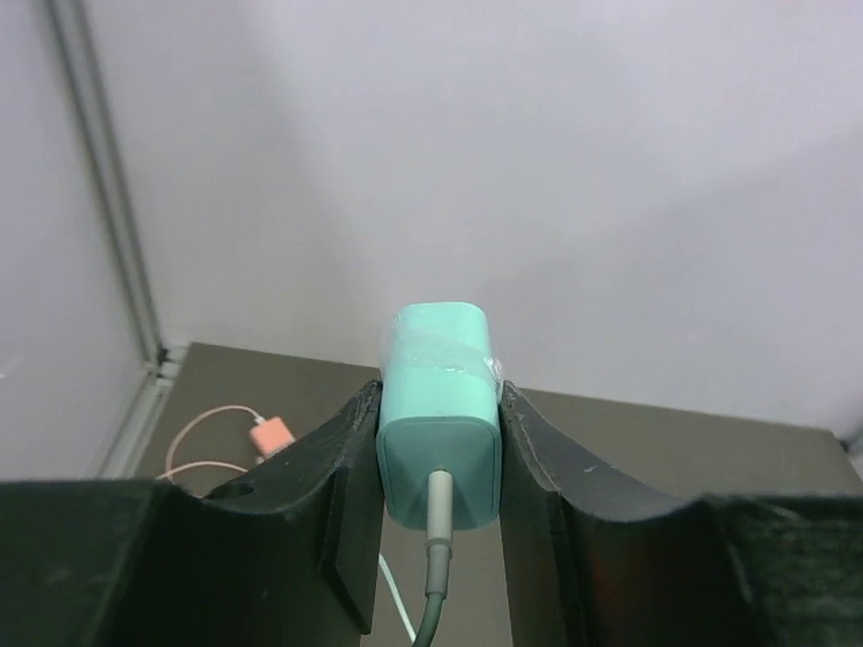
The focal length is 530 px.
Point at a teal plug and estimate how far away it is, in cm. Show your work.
Position in the image: (441, 380)
Opposite edges: (380, 415), (496, 415)
Size in the image = 496 − 380 = 116 px
Real size ≈ 2.6 cm
Depth = focal length × real size ÷ size in the image = 530 × 2.6 ÷ 116 = 11.9 cm
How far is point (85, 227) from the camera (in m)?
0.557
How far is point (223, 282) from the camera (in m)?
0.692
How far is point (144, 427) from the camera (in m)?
0.677
